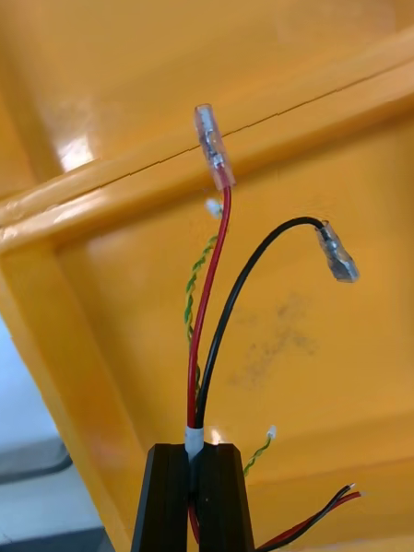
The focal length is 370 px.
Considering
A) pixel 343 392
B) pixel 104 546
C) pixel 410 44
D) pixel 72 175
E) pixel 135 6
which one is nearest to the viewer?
pixel 410 44

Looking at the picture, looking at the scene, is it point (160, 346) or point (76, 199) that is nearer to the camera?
point (76, 199)

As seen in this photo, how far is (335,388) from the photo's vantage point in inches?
11.78

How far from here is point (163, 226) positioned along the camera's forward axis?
0.284 m

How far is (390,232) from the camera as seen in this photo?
0.266m

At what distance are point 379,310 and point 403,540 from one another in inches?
6.48

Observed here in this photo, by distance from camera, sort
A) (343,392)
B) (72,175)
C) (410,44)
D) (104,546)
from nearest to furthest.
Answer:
(410,44) < (72,175) < (343,392) < (104,546)

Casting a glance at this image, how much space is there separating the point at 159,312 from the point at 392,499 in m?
0.236

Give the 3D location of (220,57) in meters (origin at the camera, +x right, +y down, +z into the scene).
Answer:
(0.010, -0.151, 0.251)

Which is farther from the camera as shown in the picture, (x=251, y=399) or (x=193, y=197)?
(x=251, y=399)

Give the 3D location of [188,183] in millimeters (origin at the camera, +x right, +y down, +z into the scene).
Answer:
(-11, -56, 223)

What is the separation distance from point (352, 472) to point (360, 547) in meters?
0.059

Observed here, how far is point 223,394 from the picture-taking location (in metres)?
0.312

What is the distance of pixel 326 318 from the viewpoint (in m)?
0.286

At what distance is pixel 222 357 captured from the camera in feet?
0.998

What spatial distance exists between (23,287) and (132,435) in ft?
0.557

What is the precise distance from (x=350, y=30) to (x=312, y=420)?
291 mm

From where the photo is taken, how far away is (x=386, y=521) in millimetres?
273

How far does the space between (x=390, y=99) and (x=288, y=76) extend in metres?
0.085

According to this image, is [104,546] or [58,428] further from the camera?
[104,546]

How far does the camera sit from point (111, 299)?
0.999 feet

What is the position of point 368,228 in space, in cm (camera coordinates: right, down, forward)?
(11.7, -3.5, 26.7)

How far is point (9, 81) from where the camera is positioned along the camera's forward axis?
0.271 meters
